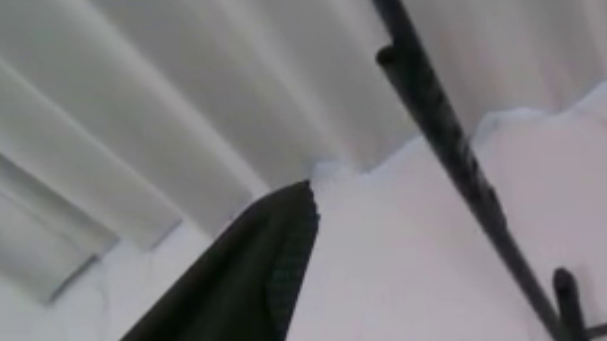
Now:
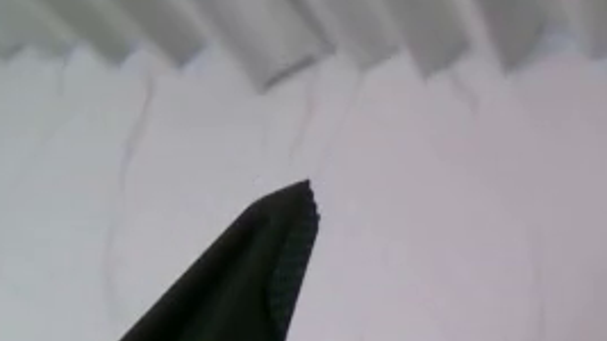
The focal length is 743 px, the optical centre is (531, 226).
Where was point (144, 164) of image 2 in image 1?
out of view
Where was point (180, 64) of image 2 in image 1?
out of view
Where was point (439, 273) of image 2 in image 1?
out of view
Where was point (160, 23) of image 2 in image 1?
out of view
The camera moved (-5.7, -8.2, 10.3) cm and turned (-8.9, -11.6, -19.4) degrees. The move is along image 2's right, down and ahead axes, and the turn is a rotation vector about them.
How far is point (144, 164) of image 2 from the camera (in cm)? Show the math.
In image 1: out of view, so can't triangulate
Depth by eye ≈ 159.6 cm
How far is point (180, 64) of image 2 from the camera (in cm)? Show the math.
In image 1: out of view, so can't triangulate
Depth by eye ≈ 173.0 cm
